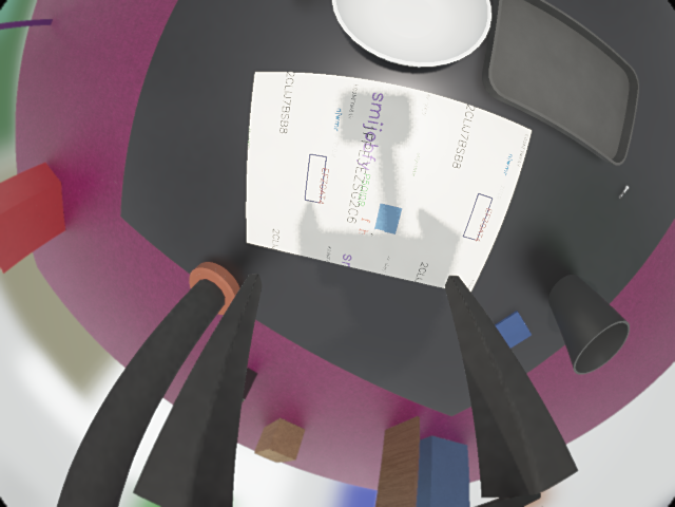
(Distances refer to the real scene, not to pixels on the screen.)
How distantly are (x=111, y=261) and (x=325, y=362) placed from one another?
1897 mm

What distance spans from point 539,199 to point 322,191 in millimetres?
249

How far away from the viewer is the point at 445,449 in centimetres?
177.9

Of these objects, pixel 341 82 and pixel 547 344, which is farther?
pixel 547 344

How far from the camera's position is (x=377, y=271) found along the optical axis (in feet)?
1.016

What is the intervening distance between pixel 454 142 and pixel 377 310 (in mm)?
228

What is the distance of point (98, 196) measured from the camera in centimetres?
126.6

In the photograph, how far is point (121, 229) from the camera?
4.434 ft

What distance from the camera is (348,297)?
33.7 centimetres

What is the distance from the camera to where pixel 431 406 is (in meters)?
0.439

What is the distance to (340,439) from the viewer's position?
7.121 feet

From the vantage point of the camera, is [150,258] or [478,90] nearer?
[478,90]

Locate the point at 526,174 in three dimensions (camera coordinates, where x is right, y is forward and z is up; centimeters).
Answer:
(20.3, 21.7, 8.4)

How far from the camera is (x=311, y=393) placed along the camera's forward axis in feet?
5.720

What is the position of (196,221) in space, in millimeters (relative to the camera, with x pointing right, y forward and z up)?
(-199, 326, 45)

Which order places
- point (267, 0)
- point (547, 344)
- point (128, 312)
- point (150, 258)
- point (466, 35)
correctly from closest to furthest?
point (466, 35) < point (267, 0) < point (547, 344) < point (150, 258) < point (128, 312)

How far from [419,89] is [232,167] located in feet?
0.730
